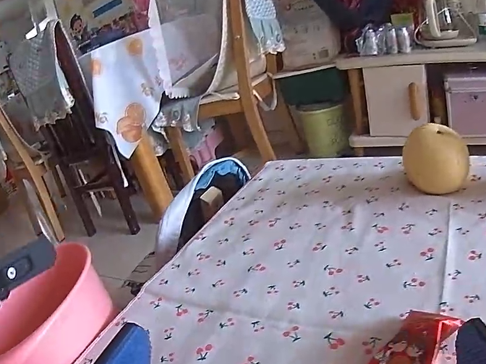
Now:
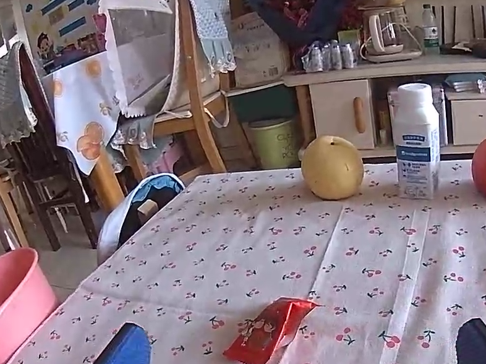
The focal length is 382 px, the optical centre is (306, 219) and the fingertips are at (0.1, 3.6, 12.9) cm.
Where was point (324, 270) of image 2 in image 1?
[451, 277]
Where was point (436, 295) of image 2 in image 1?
out of view
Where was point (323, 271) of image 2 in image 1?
[449, 278]
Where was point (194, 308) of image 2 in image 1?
[301, 321]
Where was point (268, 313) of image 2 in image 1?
[409, 332]
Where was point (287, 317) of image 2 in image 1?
[438, 339]
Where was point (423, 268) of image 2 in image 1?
out of view
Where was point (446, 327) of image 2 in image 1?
out of view
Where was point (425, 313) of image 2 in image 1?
out of view
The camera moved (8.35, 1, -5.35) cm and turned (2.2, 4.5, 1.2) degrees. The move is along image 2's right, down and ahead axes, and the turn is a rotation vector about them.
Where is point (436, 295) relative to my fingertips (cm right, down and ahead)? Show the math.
Same point in image 1: out of view, so can't triangulate
Estimated depth ~ 30.9 cm
Right of the camera ~ 11.2 cm
Down from the camera ~ 6.5 cm
From the fingertips = (right, down, depth) - fingertips = (11.2, 6.5, 30.9) - (0.1, 3.6, 12.9) = (11.1, 2.9, 18.0) cm
Would closing now pinch that exact spot? no
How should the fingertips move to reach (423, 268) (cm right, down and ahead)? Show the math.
Same point in image 1: out of view, so can't triangulate
Estimated depth ~ 34.4 cm
Right of the camera ~ 11.0 cm
Down from the camera ~ 4.6 cm
From the fingertips = (right, down, depth) - fingertips = (11.0, 4.6, 34.4) - (0.1, 3.6, 12.9) = (10.9, 1.0, 21.5) cm
Would closing now pinch that exact spot? no
